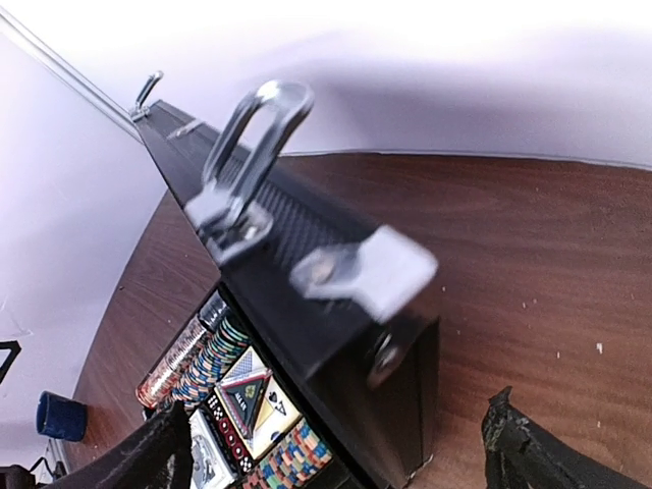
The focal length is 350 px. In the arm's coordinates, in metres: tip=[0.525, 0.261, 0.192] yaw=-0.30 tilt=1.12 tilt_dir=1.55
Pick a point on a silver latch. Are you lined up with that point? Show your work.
Silver latch: pixel (229, 221)
Going straight down, the gripper lands at: (456, 438)
Offset right in the image ≈ 0.004 m
Offset up in the image ≈ 0.039 m
Image right, in the arm's axes = (cos(yaw), sin(yaw)) = (cos(-0.30), sin(-0.30)) = (0.955, -0.296)
Image up, in the arm's axes = (-sin(yaw), cos(yaw)) = (0.296, 0.955)
Move = offset right × image right + offset up × image up = 0.004 × (0.955, -0.296) + 0.039 × (0.296, 0.955) = (0.015, 0.036) m
New position = tip + move = (0.525, 0.261) + (0.015, 0.036) = (0.540, 0.297) m
Distance to move = √(0.015² + 0.036²) = 0.039 m
Lined up (within 0.02 m)? 0.039 ≥ 0.02, so no
